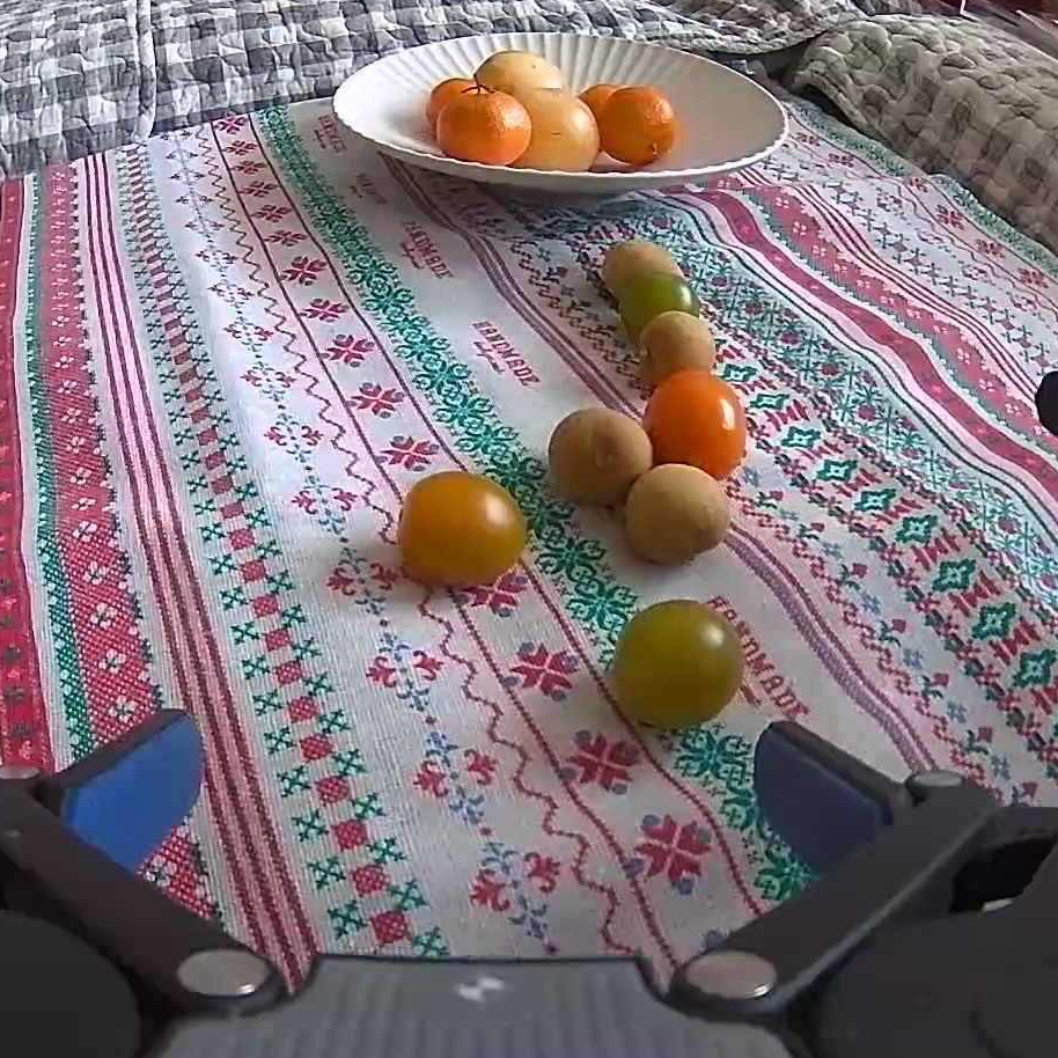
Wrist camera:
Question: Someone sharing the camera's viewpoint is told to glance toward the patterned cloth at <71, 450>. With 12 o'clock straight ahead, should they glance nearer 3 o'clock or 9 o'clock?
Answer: 9 o'clock

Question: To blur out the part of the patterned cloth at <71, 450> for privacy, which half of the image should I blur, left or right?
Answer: left

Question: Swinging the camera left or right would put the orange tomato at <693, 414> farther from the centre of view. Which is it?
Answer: left

